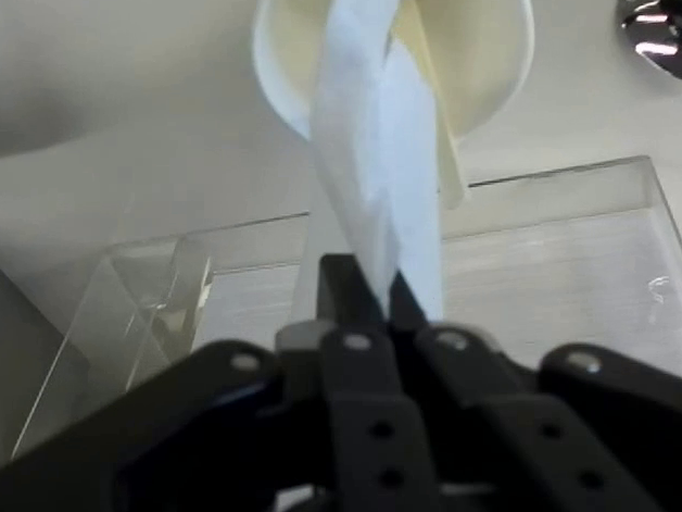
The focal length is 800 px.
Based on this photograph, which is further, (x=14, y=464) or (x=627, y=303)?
(x=627, y=303)

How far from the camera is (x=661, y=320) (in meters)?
0.359

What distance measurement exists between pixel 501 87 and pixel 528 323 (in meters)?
0.145

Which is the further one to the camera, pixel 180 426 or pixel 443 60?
pixel 443 60

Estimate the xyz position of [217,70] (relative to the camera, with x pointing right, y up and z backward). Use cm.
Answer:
(-6.2, 9.4, -39.6)

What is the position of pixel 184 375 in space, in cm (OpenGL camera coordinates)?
(-2.3, -1.8, -11.5)

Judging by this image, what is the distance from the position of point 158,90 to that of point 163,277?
13.3 centimetres

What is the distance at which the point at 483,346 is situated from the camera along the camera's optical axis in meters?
0.134

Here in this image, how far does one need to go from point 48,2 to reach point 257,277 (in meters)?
0.195

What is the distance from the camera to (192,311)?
49.8 centimetres

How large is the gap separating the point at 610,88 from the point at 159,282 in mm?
275

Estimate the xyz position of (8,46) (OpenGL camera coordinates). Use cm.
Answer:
(-17.4, 11.0, -39.3)

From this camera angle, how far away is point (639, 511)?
89 mm

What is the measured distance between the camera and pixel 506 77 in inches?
10.66

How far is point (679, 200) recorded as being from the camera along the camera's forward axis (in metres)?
0.431

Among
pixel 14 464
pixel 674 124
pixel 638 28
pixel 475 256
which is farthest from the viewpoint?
pixel 475 256

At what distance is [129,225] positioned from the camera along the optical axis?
0.468 m

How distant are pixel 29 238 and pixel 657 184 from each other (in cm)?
35.3

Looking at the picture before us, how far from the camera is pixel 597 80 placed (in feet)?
1.278

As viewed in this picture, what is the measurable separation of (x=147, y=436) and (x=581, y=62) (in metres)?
0.331

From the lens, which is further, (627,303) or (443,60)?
(627,303)

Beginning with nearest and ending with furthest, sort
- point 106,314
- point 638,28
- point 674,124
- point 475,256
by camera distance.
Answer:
1. point 638,28
2. point 674,124
3. point 475,256
4. point 106,314

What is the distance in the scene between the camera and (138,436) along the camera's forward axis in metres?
0.100
